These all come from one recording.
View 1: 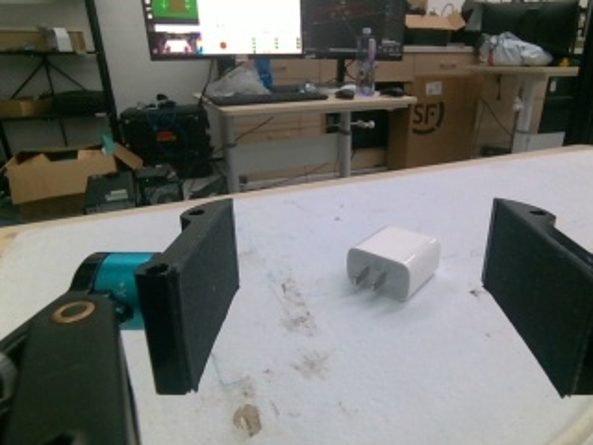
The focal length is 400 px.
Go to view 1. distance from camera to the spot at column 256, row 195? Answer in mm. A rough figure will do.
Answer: It's about 453 mm away.
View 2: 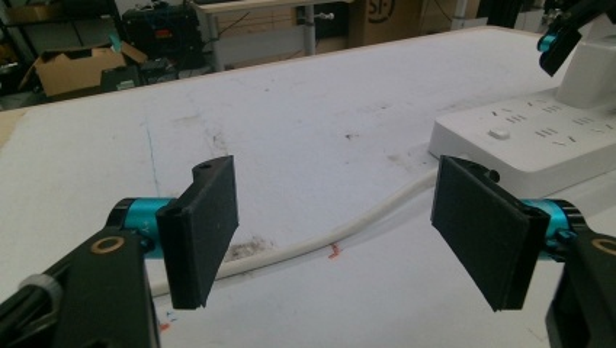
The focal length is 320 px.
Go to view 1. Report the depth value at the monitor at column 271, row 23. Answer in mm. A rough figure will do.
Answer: Somewhere near 1626 mm.
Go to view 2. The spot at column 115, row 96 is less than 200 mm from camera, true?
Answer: No.
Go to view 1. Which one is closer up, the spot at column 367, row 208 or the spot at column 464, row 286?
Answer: I'd say the spot at column 464, row 286.
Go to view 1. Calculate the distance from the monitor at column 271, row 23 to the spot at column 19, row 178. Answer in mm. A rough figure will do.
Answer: Estimated: 1534 mm.
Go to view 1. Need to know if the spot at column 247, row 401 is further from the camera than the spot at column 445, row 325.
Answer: No.
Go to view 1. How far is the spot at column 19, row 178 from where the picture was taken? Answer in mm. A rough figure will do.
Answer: 2159 mm or so.
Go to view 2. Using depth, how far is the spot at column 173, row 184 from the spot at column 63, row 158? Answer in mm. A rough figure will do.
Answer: That's roughly 127 mm.
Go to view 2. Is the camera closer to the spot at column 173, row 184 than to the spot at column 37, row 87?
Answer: Yes.
